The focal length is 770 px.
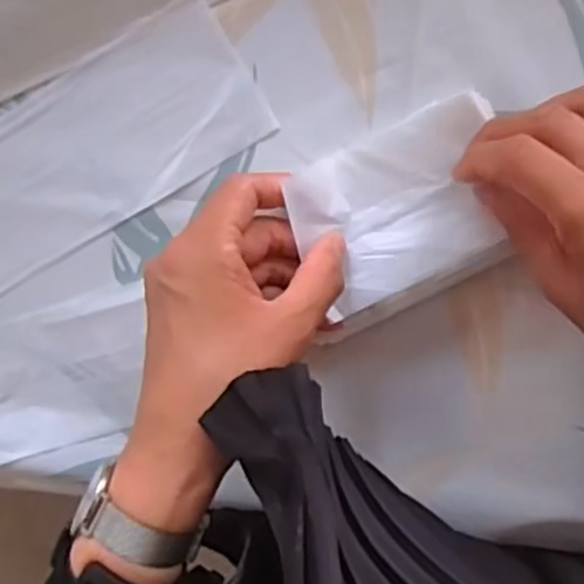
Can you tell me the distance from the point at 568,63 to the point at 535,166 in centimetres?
9.3

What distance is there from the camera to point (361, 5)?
0.370 metres

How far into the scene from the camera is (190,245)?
33.5 centimetres

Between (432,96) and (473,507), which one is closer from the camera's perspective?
(432,96)

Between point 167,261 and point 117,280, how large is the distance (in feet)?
0.326

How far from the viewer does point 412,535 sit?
36.0 cm

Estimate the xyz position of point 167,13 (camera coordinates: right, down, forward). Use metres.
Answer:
(-0.063, -0.141, 0.377)

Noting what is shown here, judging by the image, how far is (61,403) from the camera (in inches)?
17.52

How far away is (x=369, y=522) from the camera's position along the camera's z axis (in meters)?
0.349

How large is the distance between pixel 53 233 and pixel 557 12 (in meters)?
0.286

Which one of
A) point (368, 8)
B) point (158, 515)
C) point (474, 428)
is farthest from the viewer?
point (474, 428)

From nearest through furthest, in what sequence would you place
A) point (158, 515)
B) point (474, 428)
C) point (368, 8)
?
point (158, 515)
point (368, 8)
point (474, 428)

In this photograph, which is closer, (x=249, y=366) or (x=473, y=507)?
(x=249, y=366)

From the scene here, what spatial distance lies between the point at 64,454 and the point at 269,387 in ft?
0.571

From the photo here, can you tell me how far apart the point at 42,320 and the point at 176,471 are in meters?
0.159

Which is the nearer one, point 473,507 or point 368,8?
point 368,8

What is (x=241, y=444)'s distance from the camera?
0.316 m

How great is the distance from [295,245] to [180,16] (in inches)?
5.10

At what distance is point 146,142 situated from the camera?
401 millimetres

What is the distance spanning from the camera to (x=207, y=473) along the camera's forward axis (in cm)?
32.5

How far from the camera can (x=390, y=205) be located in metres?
0.382

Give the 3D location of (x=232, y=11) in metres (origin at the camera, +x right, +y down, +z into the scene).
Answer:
(-0.030, -0.142, 0.376)

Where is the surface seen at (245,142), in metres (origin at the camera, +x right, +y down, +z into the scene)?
(-0.024, -0.079, 0.396)
